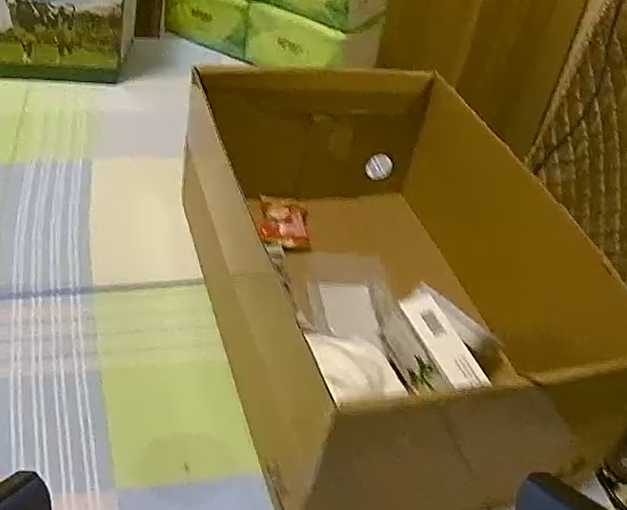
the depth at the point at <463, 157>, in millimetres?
It's roughly 584 millimetres from the lens.
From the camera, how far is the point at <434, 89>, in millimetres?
Depth: 612 millimetres.
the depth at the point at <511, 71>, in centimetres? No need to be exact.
That's 112 centimetres.
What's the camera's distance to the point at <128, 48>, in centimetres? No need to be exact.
80 centimetres, roughly.
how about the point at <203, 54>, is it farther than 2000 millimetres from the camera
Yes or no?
No
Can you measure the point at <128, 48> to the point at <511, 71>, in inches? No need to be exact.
I'd say 25 inches.
